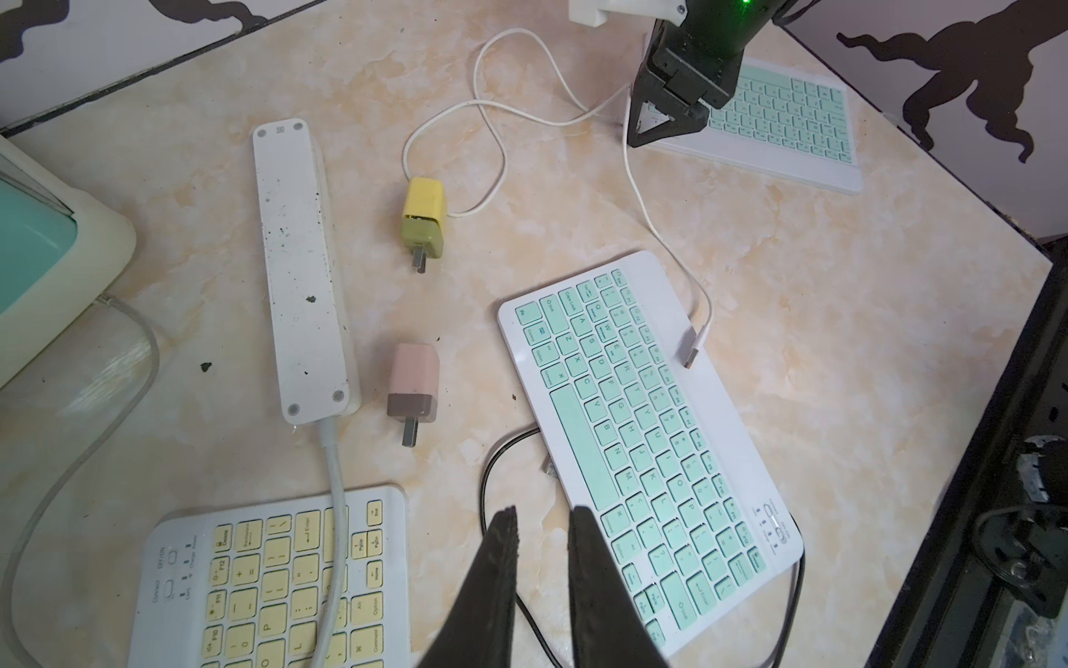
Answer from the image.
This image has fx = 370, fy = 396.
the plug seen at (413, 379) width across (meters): 0.029
